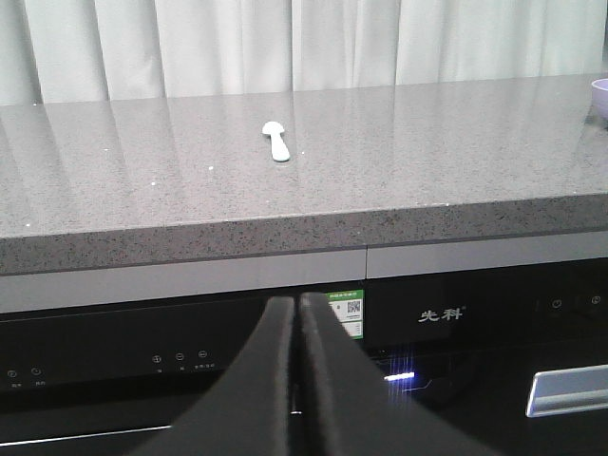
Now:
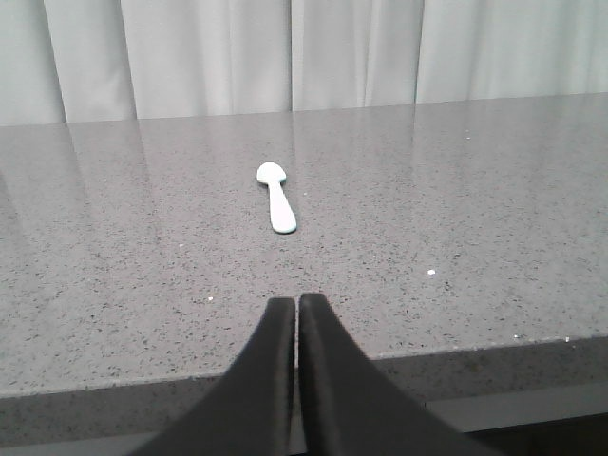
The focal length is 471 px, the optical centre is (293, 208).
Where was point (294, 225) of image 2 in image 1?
[288, 157]
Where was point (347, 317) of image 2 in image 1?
[317, 197]
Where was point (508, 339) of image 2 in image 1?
[412, 204]
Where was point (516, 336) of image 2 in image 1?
[416, 203]
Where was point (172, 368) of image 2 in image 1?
[211, 217]
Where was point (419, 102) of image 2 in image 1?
[398, 83]
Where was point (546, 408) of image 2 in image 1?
[441, 255]
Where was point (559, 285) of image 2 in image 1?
[454, 182]
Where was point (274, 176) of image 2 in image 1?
[275, 130]
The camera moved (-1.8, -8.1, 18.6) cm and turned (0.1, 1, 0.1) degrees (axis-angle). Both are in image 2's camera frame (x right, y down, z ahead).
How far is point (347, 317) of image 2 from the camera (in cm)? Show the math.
Same point in image 1: (317, 197)
Lens distortion: small
Corrected for the turn = (317, 197) rotated by (-0.1, -1, -0.1) degrees = (309, 198)
Disparity in y = 198 - 317 = -119 px
Pixels from centre = 198 - 208 = -10 px
Depth = (focal length · move down - pixels from centre · move ahead) / disparity = (471 · (-8.1) - (-10) · 18.6) / (-119) = (-3815.1 - (-186)) / (-119) = -3629.1 / (-119) = 30.5 cm
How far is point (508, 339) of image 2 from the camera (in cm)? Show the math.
Same point in image 1: (412, 204)
Lens distortion: small
Corrected for the turn = (412, 204) rotated by (-0.1, -1, -0.1) degrees = (403, 205)
Disparity in y = 205 - 339 = -134 px
Pixels from centre = 205 - 208 = -3 px
Depth = (focal length · move down - pixels from centre · move ahead) / disparity = (471 · (-8.1) - (-3) · 18.6) / (-134) = (-3815.1 - (-55.8)) / (-134) = -3759.3 / (-134) = 28.1 cm
